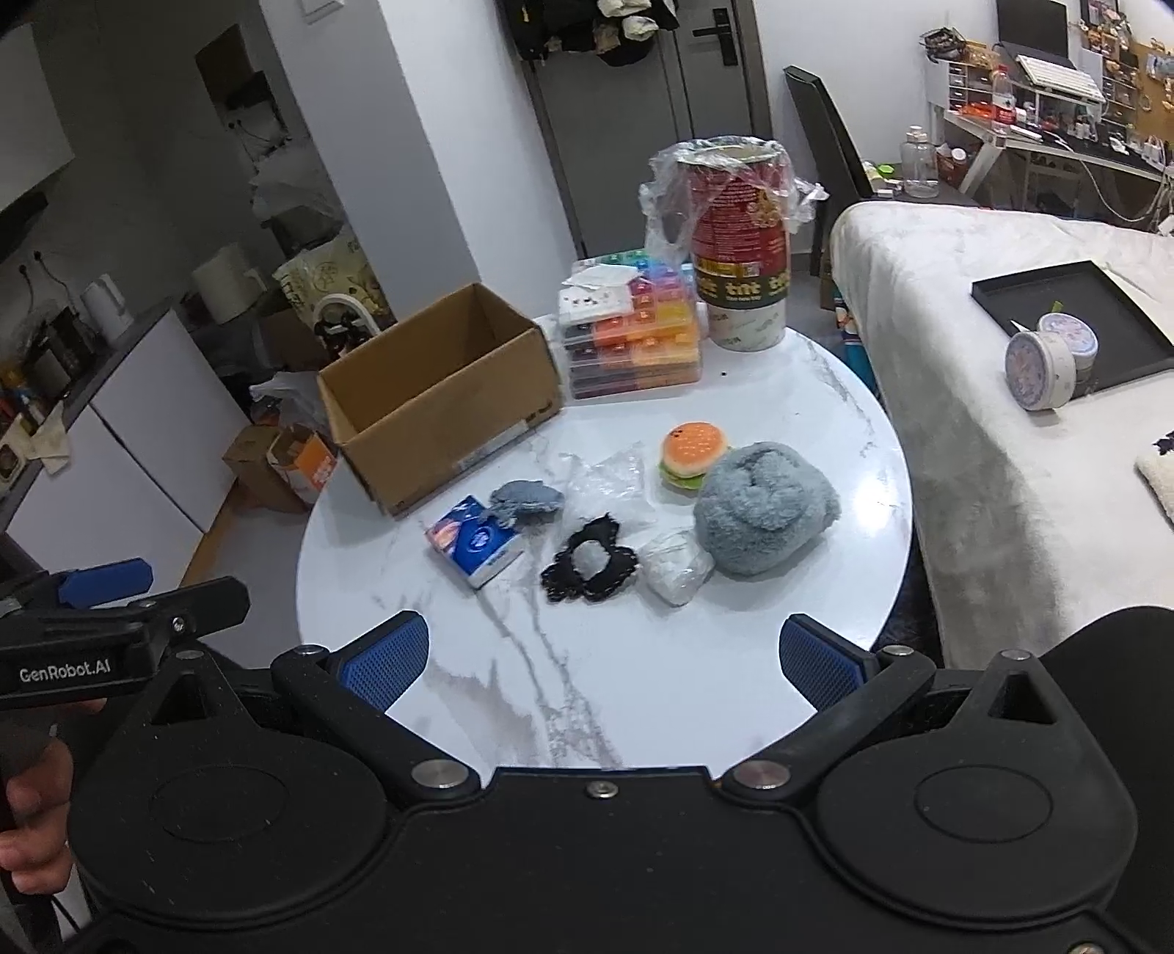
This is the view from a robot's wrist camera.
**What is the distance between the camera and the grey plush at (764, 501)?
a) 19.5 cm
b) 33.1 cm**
b)

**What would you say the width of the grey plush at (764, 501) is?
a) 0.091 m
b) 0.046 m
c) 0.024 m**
a)

